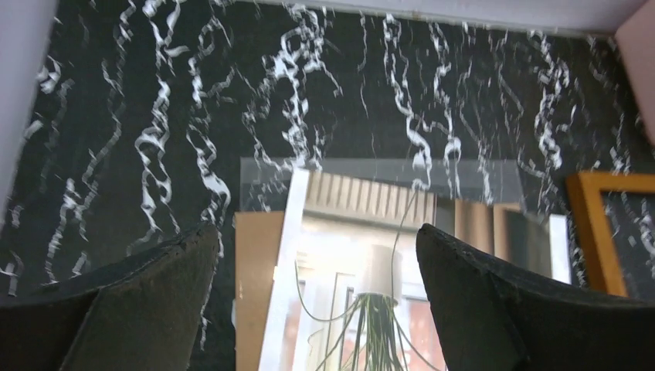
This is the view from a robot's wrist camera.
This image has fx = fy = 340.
Need the camera-distance difference: pixel [307, 247] minus pixel [79, 314]. Round it.
0.25 m.

Need the camera-distance difference: pixel [307, 175] minus pixel [193, 352]. Round it.
0.06 m.

Checking: how far is pixel [157, 37] from my camera right now? Round it.
0.36 m.

Looking at this photo, what's the depth of pixel [410, 192]? Round it.
0.34 m.

What's the camera depth reading for pixel [521, 191]? Round it.
0.37 m.

Roughly how far is pixel [521, 191] from pixel [79, 314] in the actual scene? Round it.
0.41 m.

